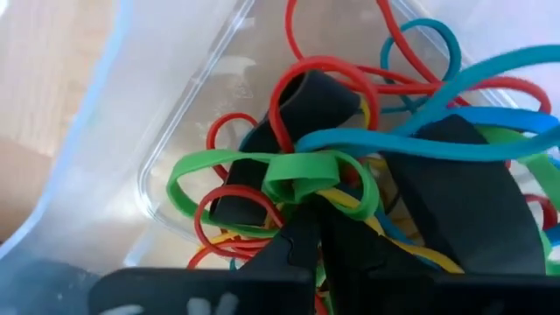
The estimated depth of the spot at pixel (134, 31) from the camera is 9 centimetres.
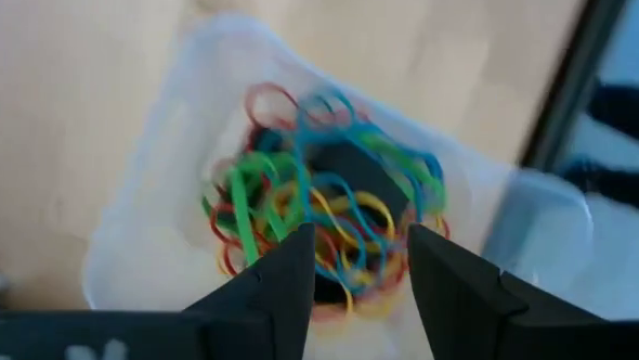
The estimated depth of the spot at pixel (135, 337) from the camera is 4 centimetres.
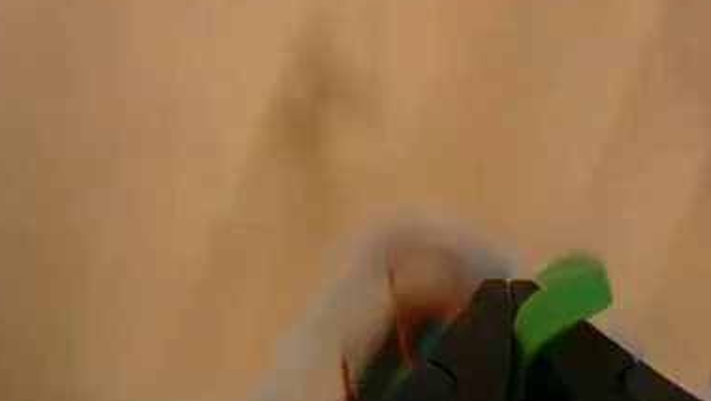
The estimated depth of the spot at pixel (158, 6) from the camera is 26 centimetres.
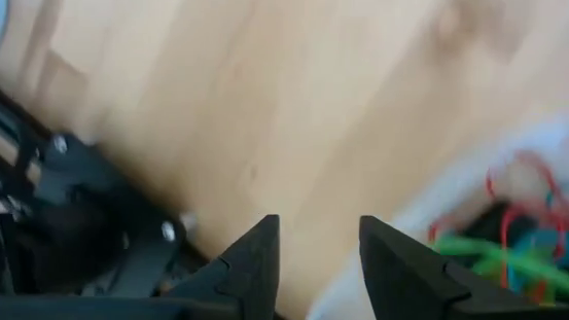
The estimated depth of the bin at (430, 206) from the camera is 19 centimetres.
